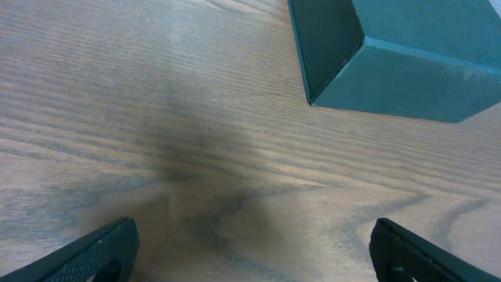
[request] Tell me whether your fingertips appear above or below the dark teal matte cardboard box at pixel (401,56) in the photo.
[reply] below
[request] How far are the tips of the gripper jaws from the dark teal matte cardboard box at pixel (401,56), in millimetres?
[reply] 178
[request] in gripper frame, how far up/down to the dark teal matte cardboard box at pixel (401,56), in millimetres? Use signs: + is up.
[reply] 46
